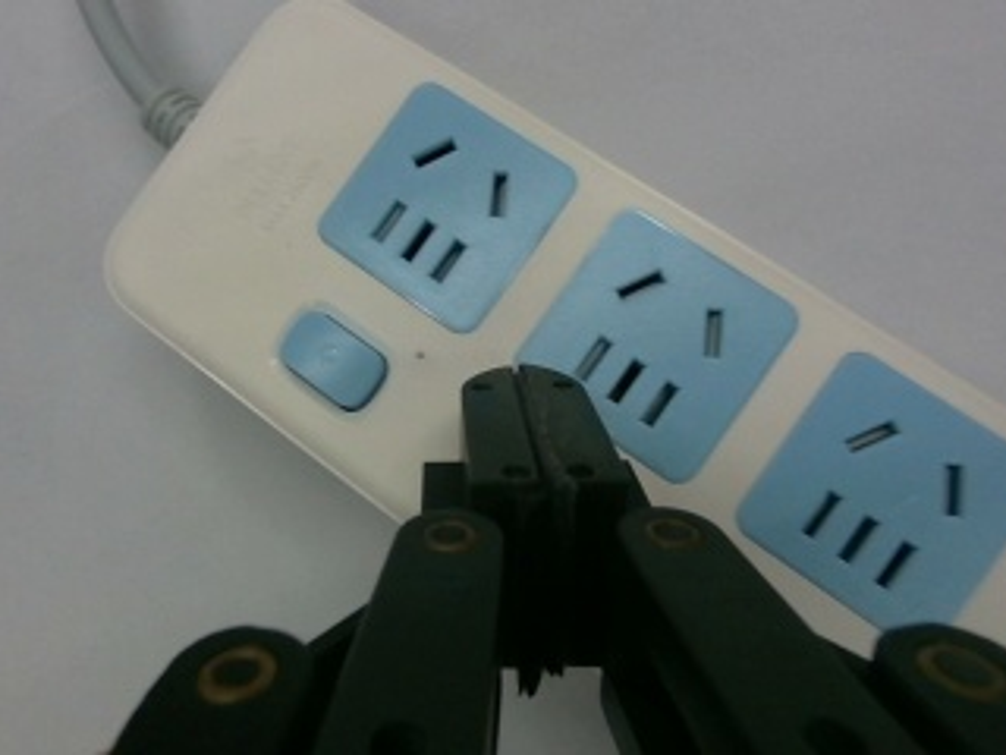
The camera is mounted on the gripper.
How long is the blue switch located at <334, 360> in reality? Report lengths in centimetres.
1.9 cm.
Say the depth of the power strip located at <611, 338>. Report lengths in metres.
0.111 m.
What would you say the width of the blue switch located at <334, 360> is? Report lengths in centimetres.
1.1 cm.
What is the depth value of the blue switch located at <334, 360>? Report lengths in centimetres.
11.5 cm.
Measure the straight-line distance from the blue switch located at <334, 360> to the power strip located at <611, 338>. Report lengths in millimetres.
46 mm.
